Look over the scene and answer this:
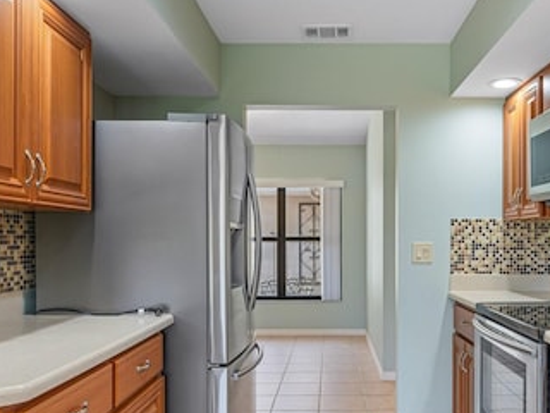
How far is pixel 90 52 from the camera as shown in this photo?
2.31m

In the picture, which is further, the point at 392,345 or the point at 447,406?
the point at 392,345

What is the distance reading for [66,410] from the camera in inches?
54.4

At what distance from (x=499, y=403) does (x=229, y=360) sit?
1195 millimetres

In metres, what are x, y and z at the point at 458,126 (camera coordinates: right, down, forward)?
(1.16, -0.50, 3.08)

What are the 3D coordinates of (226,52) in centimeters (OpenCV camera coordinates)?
(-27, -92, 322)

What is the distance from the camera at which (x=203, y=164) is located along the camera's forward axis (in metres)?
2.22

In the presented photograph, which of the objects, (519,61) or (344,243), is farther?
(344,243)

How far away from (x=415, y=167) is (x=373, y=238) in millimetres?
2159

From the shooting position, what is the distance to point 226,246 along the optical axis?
221 cm

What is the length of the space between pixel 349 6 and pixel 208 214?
137 centimetres

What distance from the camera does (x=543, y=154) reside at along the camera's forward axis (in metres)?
2.35

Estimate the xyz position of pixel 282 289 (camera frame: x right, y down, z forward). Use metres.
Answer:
(0.13, 1.09, 6.52)

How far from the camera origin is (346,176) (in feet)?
21.0

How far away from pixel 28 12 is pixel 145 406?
1.43m

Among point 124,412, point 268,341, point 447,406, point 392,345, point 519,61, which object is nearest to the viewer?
point 124,412

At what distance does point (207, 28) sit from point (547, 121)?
185 centimetres

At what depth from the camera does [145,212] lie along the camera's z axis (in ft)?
7.36

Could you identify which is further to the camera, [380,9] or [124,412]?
[380,9]

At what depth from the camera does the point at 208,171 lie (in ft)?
7.28

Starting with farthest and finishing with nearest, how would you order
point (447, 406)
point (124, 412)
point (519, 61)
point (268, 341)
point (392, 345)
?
point (268, 341), point (392, 345), point (447, 406), point (519, 61), point (124, 412)

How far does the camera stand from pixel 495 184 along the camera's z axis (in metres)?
3.02

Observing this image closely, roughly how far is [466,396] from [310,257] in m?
4.01
